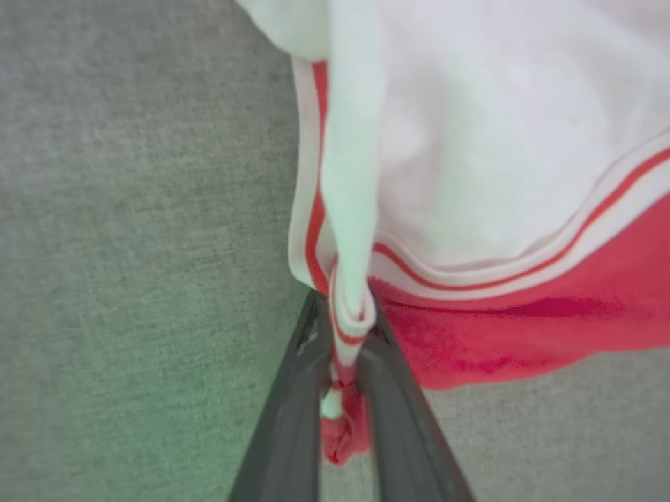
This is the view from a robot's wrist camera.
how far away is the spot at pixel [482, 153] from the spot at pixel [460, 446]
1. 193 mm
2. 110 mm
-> 2
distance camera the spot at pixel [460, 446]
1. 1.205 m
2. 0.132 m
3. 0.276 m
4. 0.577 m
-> 2
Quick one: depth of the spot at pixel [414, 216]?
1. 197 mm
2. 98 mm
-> 2
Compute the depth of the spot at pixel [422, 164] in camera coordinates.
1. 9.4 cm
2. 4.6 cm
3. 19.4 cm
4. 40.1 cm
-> 1
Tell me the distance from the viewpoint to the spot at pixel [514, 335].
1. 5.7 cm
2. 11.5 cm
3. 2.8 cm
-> 2
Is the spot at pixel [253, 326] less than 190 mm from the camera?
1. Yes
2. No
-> 1
